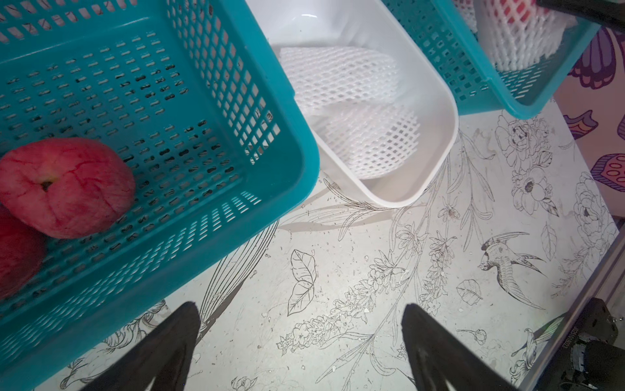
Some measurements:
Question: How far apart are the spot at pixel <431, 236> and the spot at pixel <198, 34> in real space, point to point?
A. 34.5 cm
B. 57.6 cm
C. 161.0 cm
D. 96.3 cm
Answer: A

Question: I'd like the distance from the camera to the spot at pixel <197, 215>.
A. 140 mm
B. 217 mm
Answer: B

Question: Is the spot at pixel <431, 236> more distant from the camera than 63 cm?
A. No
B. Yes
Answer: A

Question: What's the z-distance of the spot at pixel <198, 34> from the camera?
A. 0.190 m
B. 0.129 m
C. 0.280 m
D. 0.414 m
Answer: A

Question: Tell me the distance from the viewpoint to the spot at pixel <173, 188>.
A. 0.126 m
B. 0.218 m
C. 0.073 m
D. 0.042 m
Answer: B

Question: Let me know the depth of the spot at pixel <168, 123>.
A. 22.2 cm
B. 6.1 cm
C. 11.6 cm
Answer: A

